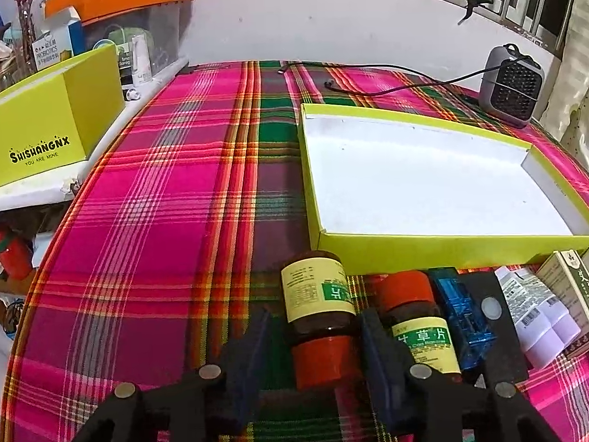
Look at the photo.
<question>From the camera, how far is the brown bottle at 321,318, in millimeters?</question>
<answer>~106mm</answer>
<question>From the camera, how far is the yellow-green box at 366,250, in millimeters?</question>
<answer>~144mm</answer>
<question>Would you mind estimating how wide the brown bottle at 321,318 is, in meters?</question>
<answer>~0.027m</answer>
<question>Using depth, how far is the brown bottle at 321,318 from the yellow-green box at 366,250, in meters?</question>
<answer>~0.051m</answer>
